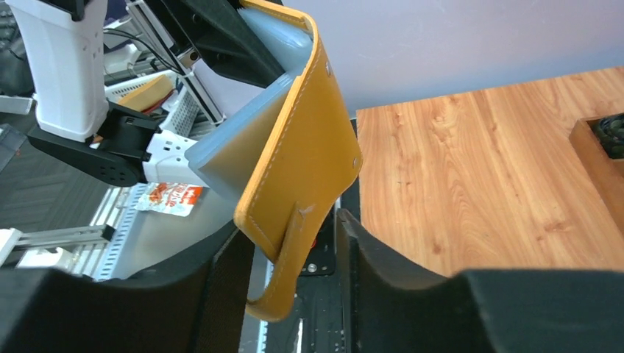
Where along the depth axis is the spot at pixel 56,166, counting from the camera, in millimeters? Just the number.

2432

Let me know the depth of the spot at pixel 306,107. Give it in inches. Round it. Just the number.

5

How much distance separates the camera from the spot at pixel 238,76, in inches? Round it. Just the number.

8

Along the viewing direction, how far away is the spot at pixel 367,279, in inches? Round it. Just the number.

3

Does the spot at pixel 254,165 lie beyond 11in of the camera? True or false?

False

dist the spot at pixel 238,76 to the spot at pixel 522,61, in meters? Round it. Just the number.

0.65

